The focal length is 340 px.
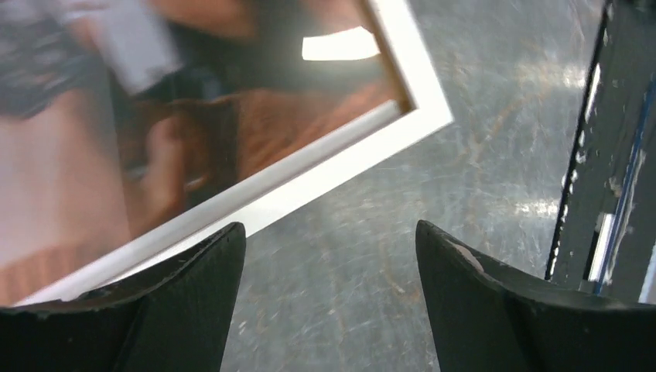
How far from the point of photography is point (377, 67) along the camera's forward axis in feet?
0.805

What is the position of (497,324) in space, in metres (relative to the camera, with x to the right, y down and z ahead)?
(0.037, 0.031, 0.074)

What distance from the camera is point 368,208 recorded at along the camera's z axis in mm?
274

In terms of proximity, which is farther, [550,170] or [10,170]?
[550,170]

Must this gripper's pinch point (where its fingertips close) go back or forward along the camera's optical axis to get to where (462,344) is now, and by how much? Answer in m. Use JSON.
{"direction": "back", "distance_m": 0.055}

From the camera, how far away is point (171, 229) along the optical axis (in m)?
0.238

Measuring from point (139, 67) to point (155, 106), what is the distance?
0.027 metres

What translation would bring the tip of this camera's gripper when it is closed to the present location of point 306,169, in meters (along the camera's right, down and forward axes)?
(-0.018, -0.032, 0.098)

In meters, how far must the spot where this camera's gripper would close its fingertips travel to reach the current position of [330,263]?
0.137

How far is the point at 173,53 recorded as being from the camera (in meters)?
0.219

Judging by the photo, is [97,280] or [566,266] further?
[566,266]

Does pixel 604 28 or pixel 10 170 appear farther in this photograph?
pixel 604 28

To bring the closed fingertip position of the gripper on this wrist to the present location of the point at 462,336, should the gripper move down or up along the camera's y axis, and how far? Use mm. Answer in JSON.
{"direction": "down", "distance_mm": 24}

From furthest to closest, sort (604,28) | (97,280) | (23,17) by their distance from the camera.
(604,28), (97,280), (23,17)

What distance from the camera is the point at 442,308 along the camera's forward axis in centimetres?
11.1

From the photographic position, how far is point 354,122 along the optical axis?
0.248m

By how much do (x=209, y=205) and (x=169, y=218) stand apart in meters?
0.029

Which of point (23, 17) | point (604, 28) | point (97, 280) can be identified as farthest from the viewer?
point (604, 28)

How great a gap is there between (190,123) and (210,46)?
0.053 m

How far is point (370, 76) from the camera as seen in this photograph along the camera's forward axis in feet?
0.806

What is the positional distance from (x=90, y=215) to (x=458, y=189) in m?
0.280

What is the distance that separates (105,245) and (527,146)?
342 mm

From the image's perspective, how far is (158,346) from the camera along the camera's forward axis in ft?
0.248

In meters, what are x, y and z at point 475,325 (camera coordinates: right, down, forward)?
(0.037, 0.036, 0.086)

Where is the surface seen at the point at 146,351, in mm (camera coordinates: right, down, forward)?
(-40, 35, 70)

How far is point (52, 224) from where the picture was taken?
224 mm

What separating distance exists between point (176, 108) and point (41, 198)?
0.107 meters
